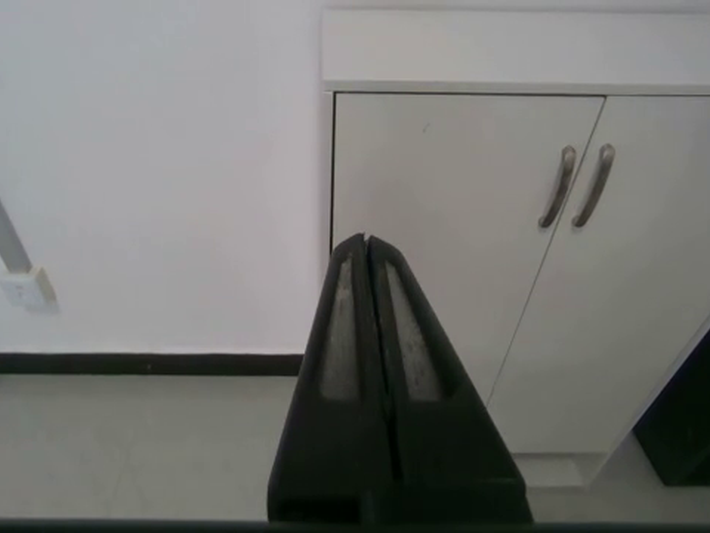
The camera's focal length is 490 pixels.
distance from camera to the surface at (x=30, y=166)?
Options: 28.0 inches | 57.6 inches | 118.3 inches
28.0 inches

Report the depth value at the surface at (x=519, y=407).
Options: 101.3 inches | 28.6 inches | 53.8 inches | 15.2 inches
28.6 inches

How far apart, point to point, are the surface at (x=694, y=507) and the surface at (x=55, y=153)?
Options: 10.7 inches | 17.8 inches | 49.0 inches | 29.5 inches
49.0 inches

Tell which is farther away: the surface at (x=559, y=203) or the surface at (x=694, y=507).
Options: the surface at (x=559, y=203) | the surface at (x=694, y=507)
the surface at (x=694, y=507)

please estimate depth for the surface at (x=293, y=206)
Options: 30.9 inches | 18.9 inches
30.9 inches

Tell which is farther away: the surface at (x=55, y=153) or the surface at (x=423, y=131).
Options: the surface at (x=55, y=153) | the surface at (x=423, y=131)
the surface at (x=55, y=153)

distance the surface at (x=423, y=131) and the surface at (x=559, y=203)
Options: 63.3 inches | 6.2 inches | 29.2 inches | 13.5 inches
6.2 inches

